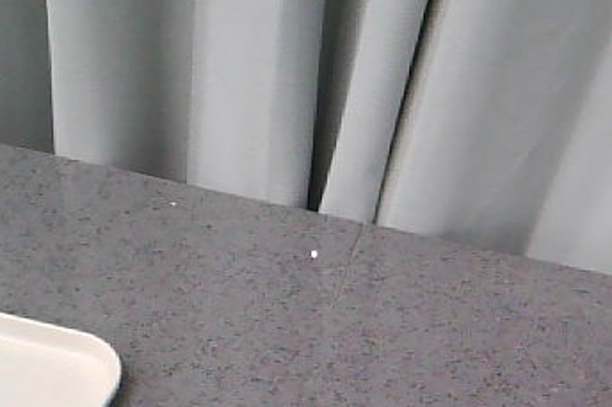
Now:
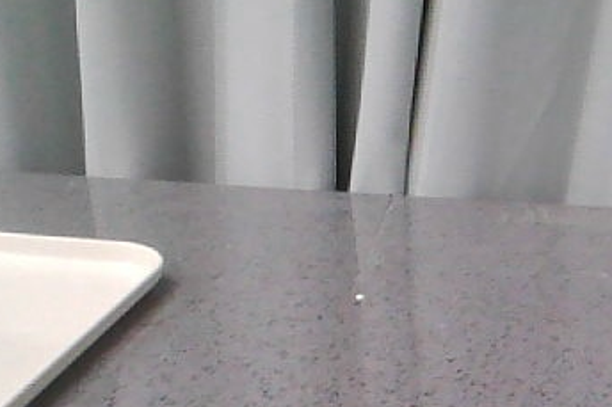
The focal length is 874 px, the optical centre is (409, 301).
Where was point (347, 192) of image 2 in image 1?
[319, 212]
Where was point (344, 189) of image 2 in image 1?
[316, 204]
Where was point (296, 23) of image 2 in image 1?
[280, 54]
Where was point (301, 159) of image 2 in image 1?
[275, 175]
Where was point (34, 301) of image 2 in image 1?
out of view
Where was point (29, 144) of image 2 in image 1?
out of view
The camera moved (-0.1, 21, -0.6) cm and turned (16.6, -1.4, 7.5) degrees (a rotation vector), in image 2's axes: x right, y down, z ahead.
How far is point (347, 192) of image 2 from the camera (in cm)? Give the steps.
Same point in image 1: (319, 212)
Lens distortion: small
Without the rotation = (319, 212) rotated by (-16.6, 1.4, -7.5) degrees = (345, 478)
Parallax in y = 478 - 192 = 286 px
Pixels from centre = 478 - 301 = 177 px
Depth = (focal length * move down - pixels from centre * move ahead) / parallax = (874 * 21 - 177 * (-0.6)) / 286 = (18354 - (-106.2)) / 286 = 18460.2 / 286 = 64.5 cm
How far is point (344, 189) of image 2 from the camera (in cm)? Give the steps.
Same point in image 1: (316, 204)
Lens distortion: small
Without the rotation = (316, 204) rotated by (-16.6, 1.4, -7.5) degrees = (341, 470)
Parallax in y = 470 - 189 = 281 px
Pixels from centre = 470 - 301 = 169 px
Depth = (focal length * move down - pixels from centre * move ahead) / parallax = (874 * 21 - 169 * (-0.6)) / 281 = (18354 - (-101.4)) / 281 = 18455.4 / 281 = 65.7 cm
